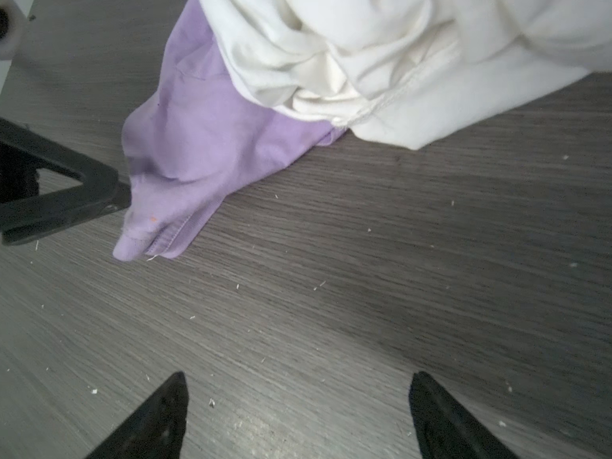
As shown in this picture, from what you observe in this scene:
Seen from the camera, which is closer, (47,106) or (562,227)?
(562,227)

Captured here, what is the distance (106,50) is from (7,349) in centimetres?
33.0

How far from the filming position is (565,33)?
9.4 centimetres

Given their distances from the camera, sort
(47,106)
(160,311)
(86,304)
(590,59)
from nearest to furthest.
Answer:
(590,59) → (160,311) → (86,304) → (47,106)

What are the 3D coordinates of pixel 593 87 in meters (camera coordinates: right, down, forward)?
(0.131, -0.061, 0.123)

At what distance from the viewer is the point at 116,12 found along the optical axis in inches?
12.33

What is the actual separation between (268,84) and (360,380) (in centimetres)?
14.9

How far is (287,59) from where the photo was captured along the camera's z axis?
0.121m

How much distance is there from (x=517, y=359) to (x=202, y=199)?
18.2cm

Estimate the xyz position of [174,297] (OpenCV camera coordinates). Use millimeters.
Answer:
(-100, 49, 202)

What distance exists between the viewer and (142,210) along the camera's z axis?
0.172 meters

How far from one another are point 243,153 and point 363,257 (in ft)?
0.301

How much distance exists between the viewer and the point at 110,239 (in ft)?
0.802

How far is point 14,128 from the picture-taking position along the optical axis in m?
0.145

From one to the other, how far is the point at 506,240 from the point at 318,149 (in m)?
0.113

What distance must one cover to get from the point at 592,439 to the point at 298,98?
0.192 meters

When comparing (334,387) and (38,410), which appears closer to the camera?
(334,387)

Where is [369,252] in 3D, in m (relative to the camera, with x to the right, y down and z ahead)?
(0.036, 0.012, 0.150)

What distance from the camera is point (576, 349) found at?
11.1cm

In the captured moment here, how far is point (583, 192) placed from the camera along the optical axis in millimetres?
118

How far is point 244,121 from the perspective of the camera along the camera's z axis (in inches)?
6.33

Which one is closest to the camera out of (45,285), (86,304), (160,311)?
(160,311)

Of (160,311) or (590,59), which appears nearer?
(590,59)
